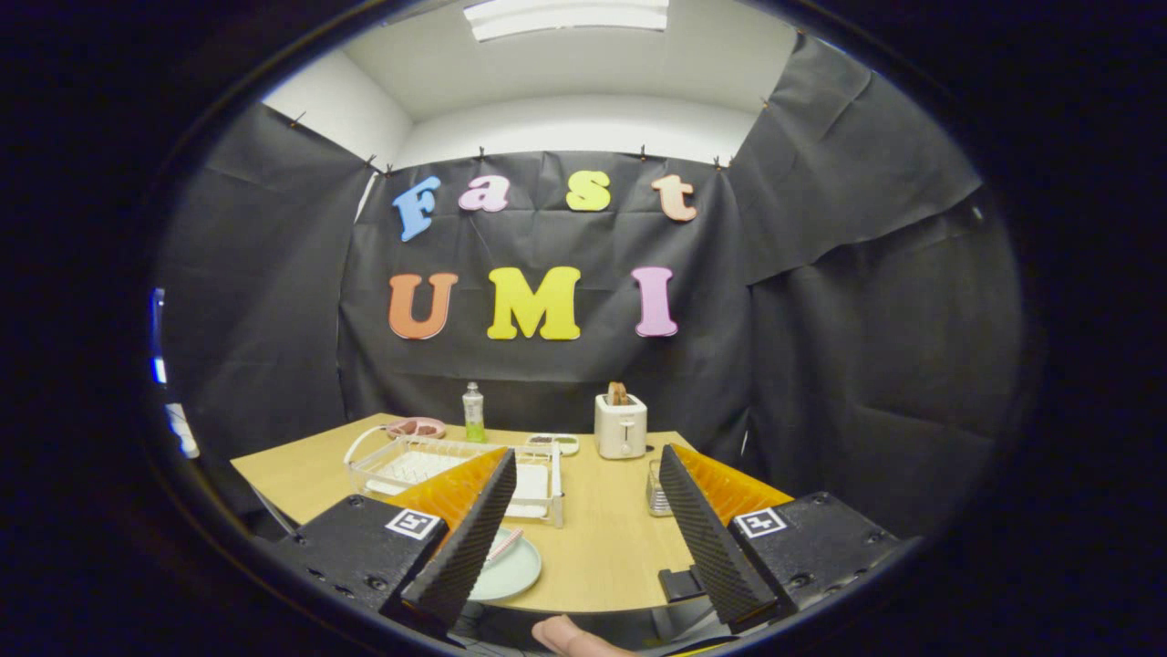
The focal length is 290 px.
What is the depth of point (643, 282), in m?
1.160
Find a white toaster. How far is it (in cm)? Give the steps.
Location: (621, 425)
Opposite edges: (594, 426), (645, 426)
Size in pixels = 645 - 594 = 51 px
Physical size ≈ 13.7 cm
Depth = focal length · physical size / size in pixels = 290 · 13.7 / 51 = 77.9 cm
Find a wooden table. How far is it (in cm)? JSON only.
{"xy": [602, 547], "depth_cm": 33.0}
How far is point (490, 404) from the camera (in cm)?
105.4
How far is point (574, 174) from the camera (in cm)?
118.5
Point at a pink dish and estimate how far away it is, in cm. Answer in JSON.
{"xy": [416, 427], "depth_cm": 82.0}
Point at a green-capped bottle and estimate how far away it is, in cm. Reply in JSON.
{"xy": [473, 413], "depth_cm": 79.1}
